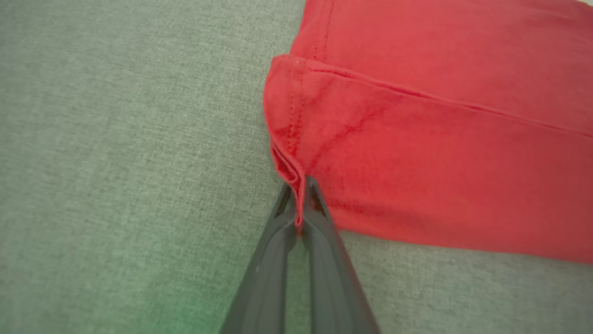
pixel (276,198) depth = 95 mm
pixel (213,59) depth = 115 mm
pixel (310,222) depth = 80 mm
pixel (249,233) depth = 93 mm
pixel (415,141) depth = 111 mm
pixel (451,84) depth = 121 mm
